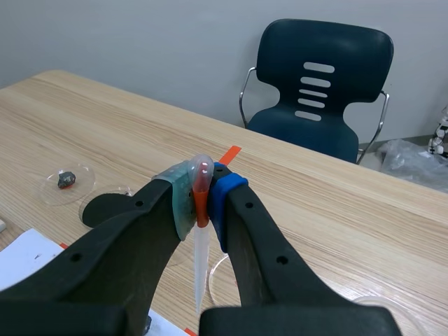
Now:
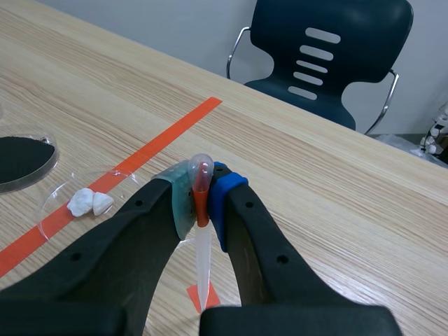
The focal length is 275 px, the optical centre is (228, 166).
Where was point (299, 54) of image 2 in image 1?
[301, 84]
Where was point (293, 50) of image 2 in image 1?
[295, 81]
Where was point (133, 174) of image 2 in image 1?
hidden
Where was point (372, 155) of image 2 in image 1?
[356, 179]
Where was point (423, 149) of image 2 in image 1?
[432, 150]
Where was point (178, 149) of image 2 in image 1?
hidden
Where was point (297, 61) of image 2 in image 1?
[299, 90]
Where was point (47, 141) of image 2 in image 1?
[129, 194]
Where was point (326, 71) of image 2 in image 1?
[326, 95]
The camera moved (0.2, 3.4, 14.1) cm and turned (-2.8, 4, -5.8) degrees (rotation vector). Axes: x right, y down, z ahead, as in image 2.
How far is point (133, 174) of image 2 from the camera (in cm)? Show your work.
Match in image 1: hidden, so can't triangulate
Estimated depth ~ 28.3 cm
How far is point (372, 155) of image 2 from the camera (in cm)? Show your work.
Match in image 1: (356, 179)
Lens distortion: small
With the camera's turn undone = (356, 179) rotated by (2.8, -4, 5.8) degrees = (332, 177)
Disparity in x = 332 - 372 = -40 px
Pixels from centre = 332 - 228 = 104 px
Depth = (focal length * move right - pixels from centre * move ahead) / disparity = (275 * 0.2 - 104 * 14.1) / (-40) = (55 - 1466.4) / (-40) = -1411.4 / (-40) = 35.3 cm
